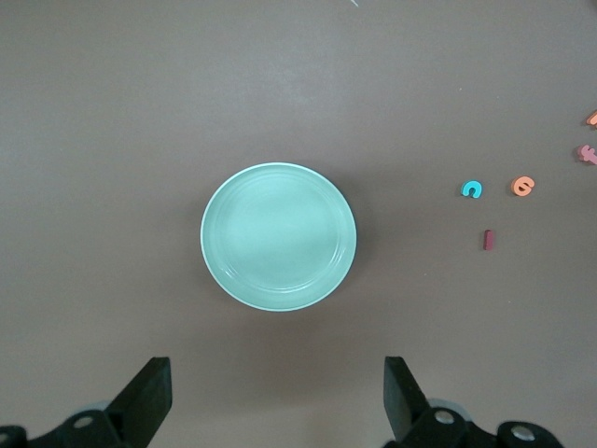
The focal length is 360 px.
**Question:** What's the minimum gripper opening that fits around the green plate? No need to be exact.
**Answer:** About 0.20 m.

